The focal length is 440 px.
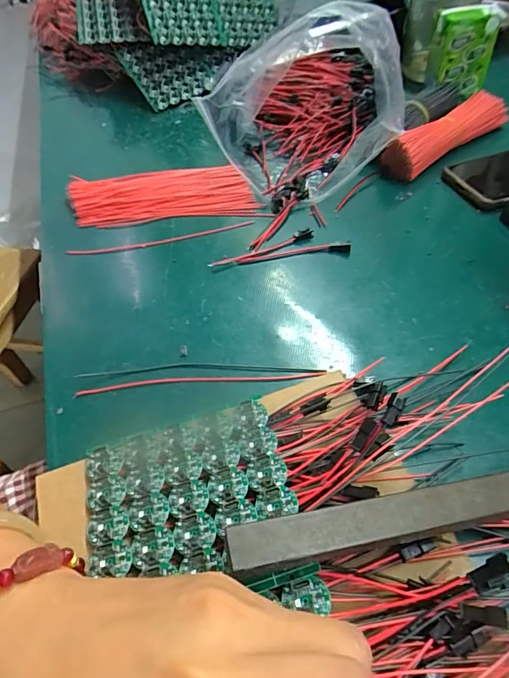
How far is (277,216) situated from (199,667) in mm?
375

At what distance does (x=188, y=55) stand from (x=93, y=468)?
1.925ft

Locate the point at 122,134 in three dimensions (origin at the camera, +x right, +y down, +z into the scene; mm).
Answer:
(-172, -267, 587)

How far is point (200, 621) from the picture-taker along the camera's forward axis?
130 mm

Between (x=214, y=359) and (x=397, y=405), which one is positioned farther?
(x=214, y=359)

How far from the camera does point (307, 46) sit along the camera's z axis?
0.501 m

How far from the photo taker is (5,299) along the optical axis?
699mm

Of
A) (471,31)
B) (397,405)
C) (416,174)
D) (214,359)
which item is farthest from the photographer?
(471,31)

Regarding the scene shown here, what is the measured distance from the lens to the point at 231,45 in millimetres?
625

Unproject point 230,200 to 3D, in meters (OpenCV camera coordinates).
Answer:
(-0.024, -0.139, 0.449)

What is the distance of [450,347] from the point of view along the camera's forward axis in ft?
1.039

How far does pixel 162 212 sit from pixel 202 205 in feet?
0.134

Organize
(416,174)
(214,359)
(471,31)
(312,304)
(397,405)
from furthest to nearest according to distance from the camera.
(471,31) > (416,174) > (312,304) > (214,359) > (397,405)

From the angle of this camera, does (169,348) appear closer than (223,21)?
Yes

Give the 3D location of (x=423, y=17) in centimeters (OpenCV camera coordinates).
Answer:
(23.0, -43.7, 60.8)

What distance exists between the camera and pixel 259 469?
243 mm

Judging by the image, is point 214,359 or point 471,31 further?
point 471,31

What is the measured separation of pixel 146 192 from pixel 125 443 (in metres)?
0.283

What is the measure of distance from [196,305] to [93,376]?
9.6 centimetres

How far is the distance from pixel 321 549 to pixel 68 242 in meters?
0.352

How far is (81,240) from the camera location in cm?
42.0

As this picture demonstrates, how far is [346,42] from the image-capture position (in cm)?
50.7

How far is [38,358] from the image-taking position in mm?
1288
